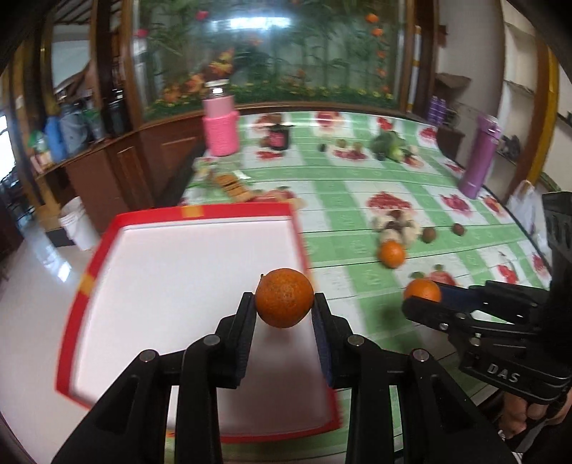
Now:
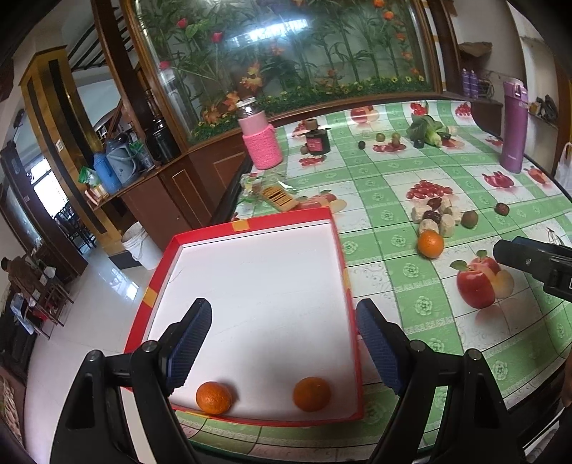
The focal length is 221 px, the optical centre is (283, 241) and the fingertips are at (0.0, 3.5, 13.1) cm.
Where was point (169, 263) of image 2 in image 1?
[110, 245]
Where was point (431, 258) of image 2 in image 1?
[392, 267]
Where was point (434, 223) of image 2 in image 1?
[398, 234]
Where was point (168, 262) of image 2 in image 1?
[109, 245]
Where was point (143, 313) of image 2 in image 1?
[81, 301]
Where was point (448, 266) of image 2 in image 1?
[407, 276]
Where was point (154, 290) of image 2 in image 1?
[92, 275]
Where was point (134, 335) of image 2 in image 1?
[71, 327]
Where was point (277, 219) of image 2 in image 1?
[233, 209]
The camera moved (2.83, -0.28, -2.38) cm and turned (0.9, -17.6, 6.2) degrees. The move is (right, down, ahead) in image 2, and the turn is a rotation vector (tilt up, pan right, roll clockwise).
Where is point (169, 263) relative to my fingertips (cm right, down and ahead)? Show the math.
In image 1: (110, 245)
Lens distortion: too large to triangulate
Depth ≈ 32.0 cm
Right of the camera ≈ -18.3 cm
Down from the camera ≈ 3.5 cm
Offset = (right, down, depth) - fingertips = (-18.3, 3.5, 32.0) - (0.0, 3.5, 13.1) = (-18.3, 0.0, 18.9) cm
Between the fingers? no
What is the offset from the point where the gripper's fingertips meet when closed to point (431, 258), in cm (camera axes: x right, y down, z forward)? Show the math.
In image 1: (392, 267)
Lens distortion: too large to triangulate
Depth ≈ 22.1 cm
Right of the camera ≈ 17.7 cm
Down from the camera ≈ 2.0 cm
Offset = (right, down, depth) - fingertips = (17.7, 2.0, 22.1) - (0.0, 3.5, 13.1) = (17.7, -1.5, 9.0) cm
Between the fingers? no
